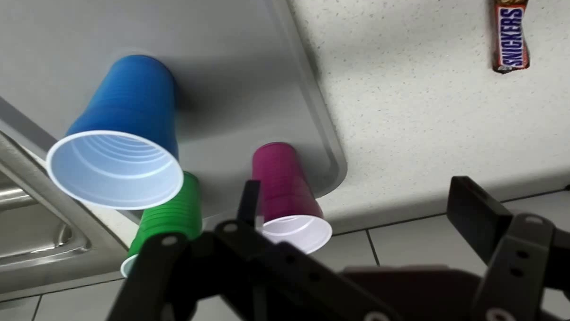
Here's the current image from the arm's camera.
Is the spot at pixel (94, 125) further away from the camera than the spot at pixel (394, 285)? Return a boolean.
Answer:
true
Which is closer: the spot at pixel (429, 274), the spot at pixel (384, 48)?
Answer:
the spot at pixel (429, 274)
Next, the distance between the spot at pixel (94, 125) and the spot at pixel (470, 284).
Answer:
~23.4 cm
